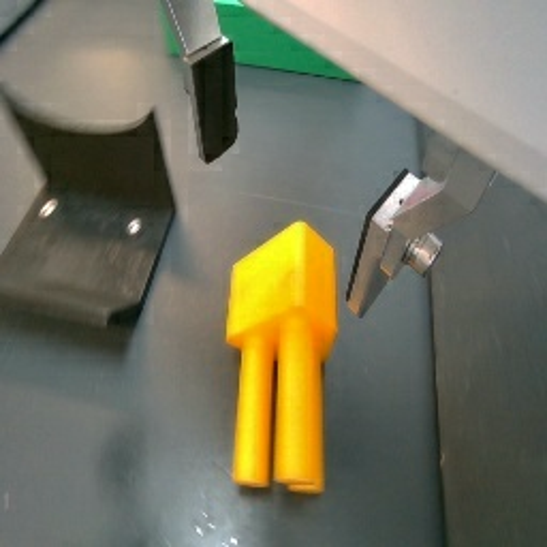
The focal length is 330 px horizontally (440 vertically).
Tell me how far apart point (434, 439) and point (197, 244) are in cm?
19.6

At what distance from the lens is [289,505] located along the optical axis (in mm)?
187

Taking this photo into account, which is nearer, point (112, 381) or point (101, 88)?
point (112, 381)

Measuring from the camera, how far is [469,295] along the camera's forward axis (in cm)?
21.6

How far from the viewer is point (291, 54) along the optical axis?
1.196 ft

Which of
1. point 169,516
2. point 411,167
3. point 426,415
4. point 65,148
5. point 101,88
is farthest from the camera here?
point 101,88

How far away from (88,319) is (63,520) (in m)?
0.084

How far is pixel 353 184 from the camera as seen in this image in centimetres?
29.9

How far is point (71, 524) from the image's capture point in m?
0.183

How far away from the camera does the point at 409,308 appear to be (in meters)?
0.243

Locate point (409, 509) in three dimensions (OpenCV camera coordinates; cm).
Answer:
(8.0, 10.0, 18.6)

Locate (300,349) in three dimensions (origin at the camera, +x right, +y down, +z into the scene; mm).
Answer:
(17, 29, 172)

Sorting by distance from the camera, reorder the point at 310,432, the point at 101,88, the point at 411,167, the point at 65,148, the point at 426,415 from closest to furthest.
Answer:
1. the point at 310,432
2. the point at 426,415
3. the point at 65,148
4. the point at 411,167
5. the point at 101,88

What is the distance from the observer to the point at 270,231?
0.275 metres

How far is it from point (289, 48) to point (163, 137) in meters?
0.155

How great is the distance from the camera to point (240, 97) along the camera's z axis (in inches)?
14.05

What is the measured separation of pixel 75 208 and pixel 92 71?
0.174 metres

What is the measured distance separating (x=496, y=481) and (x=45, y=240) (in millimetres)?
321

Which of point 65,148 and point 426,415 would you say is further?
point 65,148

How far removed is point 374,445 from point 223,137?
6.31 inches

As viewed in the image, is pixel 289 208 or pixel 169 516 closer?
pixel 169 516

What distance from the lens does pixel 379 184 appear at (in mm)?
298

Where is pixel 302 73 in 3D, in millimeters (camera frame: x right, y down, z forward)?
(40, -170, 376)
